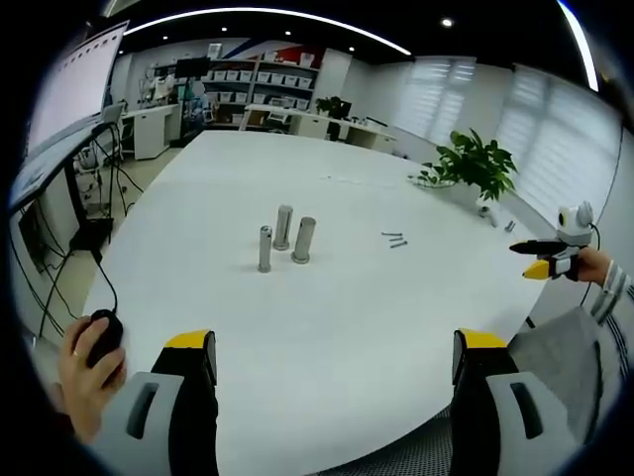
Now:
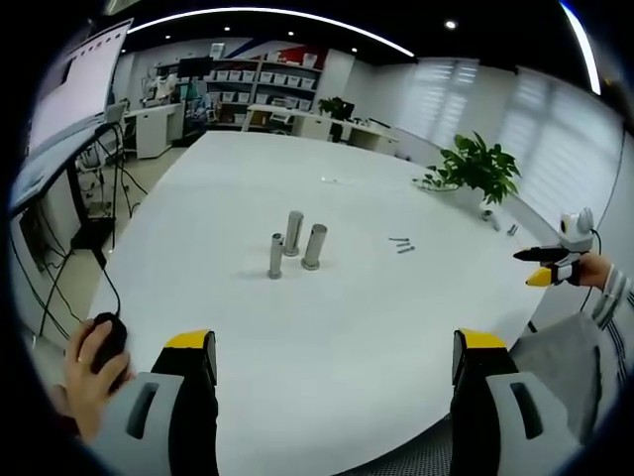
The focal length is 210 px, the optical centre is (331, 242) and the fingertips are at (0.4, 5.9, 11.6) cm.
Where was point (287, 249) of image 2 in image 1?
[277, 243]
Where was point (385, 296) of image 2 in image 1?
[377, 290]
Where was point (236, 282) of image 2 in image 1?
[227, 276]
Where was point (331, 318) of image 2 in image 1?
[321, 312]
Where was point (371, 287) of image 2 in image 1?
[363, 281]
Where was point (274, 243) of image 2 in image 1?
[263, 236]
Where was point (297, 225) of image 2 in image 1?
[287, 219]
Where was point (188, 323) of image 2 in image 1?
[184, 321]
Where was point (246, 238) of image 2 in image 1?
[239, 234]
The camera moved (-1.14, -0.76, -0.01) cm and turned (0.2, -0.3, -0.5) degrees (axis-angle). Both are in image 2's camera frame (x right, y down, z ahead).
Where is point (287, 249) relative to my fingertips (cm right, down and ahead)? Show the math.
Match in image 1: (277, 243)
Lens distortion: small
With the camera's turn undone = (277, 243) rotated by (-0.2, 0.3, 0.5) degrees = (278, 243)
Disparity in x = 278 - 287 = -9 px, too small to triangulate
Depth ≈ 30.1 cm
Right of the camera = (x - centre x) × depth / focal length = (287 - 331) × 30.1 / 210 = -6.3 cm
Down from the camera = (y - centre y) × depth / focal length = (249 - 242) × 30.1 / 210 = 1.0 cm
From the fingertips = (right, down, depth) - fingertips = (-6.3, 1.0, 30.1) - (0.4, 5.9, 11.6) = (-6.7, -4.9, 18.5) cm
Would closing now pinch that exact spot? no
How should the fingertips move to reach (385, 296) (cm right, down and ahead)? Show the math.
Match in image 1: (377, 290)
Lens distortion: small
With the camera's turn undone = (377, 290) rotated by (-0.2, 0.3, 0.5) degrees = (378, 291)
Disparity in x = 378 - 385 = -7 px, too small to triangulate
Depth ≈ 28.9 cm
Right of the camera ≈ 7.8 cm
Down from the camera ≈ 7.6 cm
From the fingertips = (right, down, depth) - fingertips = (7.8, 7.6, 28.9) - (0.4, 5.9, 11.6) = (7.4, 1.7, 17.3) cm
Would closing now pinch that exact spot? no
